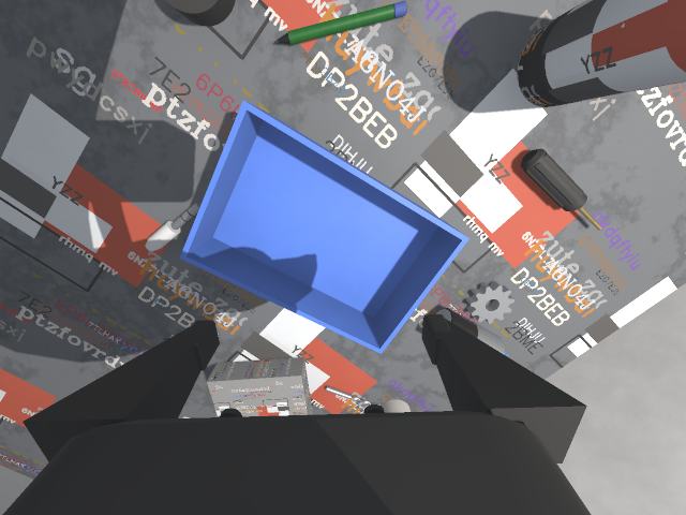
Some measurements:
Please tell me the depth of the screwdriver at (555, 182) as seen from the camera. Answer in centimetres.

about 21.6 cm

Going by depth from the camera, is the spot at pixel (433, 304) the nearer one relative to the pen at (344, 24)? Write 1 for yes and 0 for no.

0

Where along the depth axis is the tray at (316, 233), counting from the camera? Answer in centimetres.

about 24.4 cm

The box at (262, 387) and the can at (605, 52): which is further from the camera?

the box

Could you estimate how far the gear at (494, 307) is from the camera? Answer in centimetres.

about 26.9 cm

